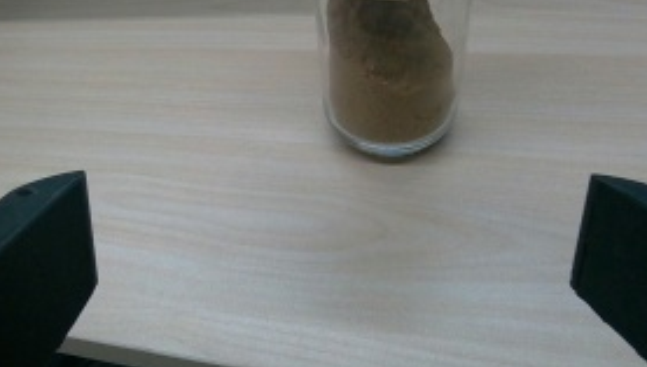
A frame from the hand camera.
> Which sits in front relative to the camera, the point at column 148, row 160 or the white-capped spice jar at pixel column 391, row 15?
Closer: the white-capped spice jar at pixel column 391, row 15
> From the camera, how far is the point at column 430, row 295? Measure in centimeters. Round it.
The point at column 430, row 295 sits about 17 centimeters away.
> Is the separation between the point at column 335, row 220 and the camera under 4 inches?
no
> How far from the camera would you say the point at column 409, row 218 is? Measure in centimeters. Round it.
I'd estimate 19 centimeters.
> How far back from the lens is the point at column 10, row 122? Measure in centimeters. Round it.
Roughly 26 centimeters.
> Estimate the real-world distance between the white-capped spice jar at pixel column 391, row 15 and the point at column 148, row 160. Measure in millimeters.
The distance is about 126 millimeters.
